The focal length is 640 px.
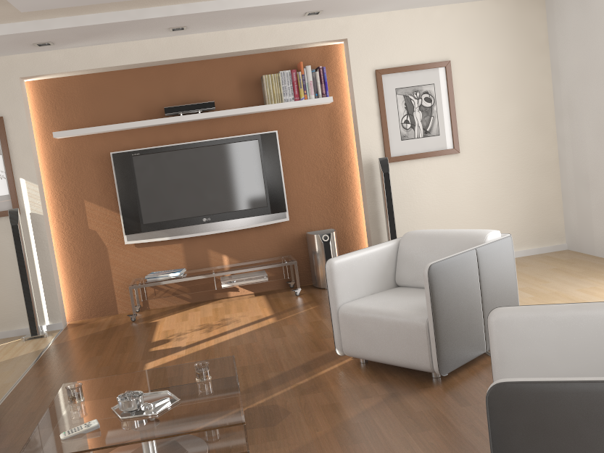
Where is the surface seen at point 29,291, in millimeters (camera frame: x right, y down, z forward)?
(-2410, 571, 5589)

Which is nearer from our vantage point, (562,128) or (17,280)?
(17,280)

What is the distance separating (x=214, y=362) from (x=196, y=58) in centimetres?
349

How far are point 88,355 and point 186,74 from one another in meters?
2.78

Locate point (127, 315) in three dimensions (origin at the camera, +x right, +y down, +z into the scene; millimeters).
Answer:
(-1586, 813, 5798)

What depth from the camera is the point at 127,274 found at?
6.18 meters

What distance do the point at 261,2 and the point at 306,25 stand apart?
939 mm

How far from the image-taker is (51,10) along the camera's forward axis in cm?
465

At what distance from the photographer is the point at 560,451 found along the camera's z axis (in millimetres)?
1692

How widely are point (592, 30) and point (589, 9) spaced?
18 centimetres

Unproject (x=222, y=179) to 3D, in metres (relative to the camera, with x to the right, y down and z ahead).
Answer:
(-0.76, -0.45, 6.14)

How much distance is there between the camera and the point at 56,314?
5.86m

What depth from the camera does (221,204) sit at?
20.2 feet

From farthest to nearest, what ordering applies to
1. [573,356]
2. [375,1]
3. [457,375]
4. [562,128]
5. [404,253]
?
[562,128]
[375,1]
[404,253]
[457,375]
[573,356]

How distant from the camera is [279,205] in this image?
6.24 m

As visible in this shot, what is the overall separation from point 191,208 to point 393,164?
1.98 metres

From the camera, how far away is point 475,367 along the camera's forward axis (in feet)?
12.0

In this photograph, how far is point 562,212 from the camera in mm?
6530

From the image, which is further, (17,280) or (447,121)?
(447,121)

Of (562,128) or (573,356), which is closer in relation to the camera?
(573,356)

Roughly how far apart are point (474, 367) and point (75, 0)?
3.40 metres

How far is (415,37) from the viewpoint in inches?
241

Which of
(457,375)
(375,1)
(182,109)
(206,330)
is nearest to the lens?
(457,375)
